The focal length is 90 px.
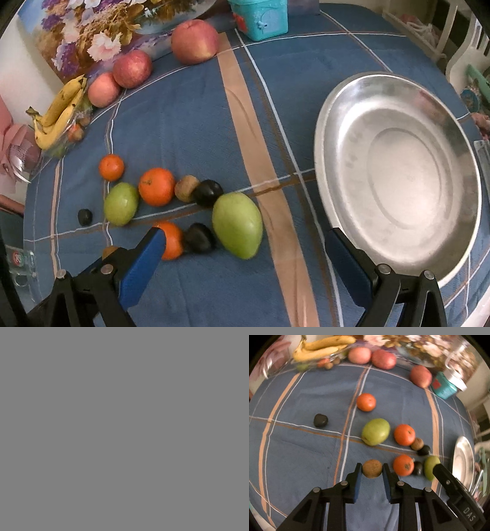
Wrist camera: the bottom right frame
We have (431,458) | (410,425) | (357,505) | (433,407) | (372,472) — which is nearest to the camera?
(372,472)

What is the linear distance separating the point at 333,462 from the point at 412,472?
0.462ft

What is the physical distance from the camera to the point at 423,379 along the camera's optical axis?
0.203 meters

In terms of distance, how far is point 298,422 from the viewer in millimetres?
146

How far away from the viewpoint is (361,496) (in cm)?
13.8

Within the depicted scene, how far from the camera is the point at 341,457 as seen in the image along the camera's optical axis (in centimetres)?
14.9

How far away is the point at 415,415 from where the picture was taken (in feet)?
0.647

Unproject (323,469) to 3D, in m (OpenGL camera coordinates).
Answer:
(-0.080, -0.048, -0.138)

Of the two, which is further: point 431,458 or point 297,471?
point 431,458

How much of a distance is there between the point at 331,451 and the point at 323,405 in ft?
0.319

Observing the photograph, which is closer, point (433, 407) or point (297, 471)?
point (297, 471)

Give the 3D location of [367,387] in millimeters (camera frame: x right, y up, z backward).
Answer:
(-8, 126, -192)

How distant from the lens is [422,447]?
0.543 ft

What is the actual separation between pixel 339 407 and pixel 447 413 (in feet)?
1.149

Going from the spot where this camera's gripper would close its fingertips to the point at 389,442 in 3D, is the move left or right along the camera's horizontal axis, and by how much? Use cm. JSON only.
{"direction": "right", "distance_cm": 3.5}

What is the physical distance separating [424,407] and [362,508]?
0.908 feet

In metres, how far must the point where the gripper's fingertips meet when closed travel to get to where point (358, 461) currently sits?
0.030

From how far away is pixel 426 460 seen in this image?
0.532 ft

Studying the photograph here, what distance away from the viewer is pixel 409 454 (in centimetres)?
17.4

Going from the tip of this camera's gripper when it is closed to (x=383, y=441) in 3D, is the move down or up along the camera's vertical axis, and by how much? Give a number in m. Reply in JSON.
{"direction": "up", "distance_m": 0.032}

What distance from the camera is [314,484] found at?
127 mm

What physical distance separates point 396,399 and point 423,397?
10.3 cm

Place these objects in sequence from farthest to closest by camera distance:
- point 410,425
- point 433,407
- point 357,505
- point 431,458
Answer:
point 433,407
point 410,425
point 431,458
point 357,505

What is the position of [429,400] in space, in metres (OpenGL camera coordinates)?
(0.185, 0.127, -0.227)

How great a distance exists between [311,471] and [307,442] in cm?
5.3

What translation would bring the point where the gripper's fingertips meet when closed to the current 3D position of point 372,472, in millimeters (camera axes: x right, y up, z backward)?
(2, -4, 21)

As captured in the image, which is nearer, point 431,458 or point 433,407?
point 431,458
